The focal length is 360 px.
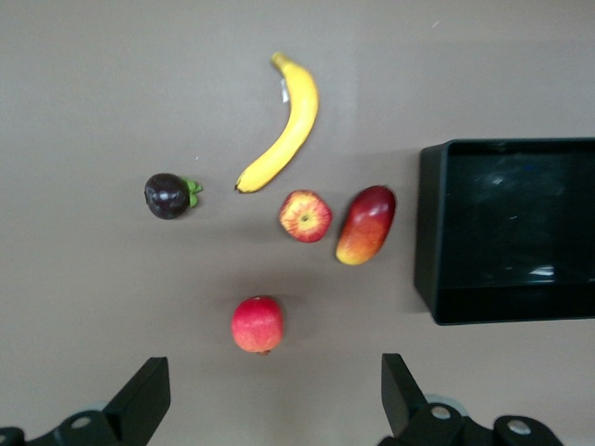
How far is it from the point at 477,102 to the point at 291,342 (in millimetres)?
456

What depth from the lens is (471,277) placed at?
57.1 centimetres

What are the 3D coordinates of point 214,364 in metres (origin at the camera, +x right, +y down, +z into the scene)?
(-0.139, 0.222, 0.579)

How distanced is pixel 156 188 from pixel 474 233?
0.469 metres

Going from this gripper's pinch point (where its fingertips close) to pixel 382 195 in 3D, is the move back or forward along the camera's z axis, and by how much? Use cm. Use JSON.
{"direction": "forward", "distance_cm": 32.7}

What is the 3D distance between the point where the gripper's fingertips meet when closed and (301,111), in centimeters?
37.3

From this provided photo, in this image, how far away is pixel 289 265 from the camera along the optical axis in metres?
0.550

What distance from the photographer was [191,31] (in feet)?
1.550

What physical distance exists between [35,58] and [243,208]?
333mm

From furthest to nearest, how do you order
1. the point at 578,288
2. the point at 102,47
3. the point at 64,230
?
the point at 578,288, the point at 64,230, the point at 102,47

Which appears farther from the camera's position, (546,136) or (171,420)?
(171,420)

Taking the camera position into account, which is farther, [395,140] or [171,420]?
[171,420]

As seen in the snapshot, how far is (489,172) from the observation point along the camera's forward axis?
0.535 metres

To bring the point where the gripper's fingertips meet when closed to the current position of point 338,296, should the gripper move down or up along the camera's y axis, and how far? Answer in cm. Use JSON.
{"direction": "down", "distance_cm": 4.7}

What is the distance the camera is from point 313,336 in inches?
22.75

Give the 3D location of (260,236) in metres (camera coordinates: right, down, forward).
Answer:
(-0.059, 0.014, 0.538)

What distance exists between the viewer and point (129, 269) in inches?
21.18

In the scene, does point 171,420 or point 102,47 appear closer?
point 102,47

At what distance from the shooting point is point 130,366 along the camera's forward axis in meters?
0.573

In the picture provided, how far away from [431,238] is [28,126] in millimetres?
568

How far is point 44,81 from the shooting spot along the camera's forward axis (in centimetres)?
47.6

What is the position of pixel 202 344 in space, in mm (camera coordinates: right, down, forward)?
(-156, 186, 570)

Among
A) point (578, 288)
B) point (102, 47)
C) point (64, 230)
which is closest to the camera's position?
point (102, 47)

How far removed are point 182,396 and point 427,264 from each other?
44.3 cm

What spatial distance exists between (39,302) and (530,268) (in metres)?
0.767

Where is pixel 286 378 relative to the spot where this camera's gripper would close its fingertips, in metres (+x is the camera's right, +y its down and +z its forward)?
(-0.012, 0.188, 0.427)

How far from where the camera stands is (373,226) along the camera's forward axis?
1.604 feet
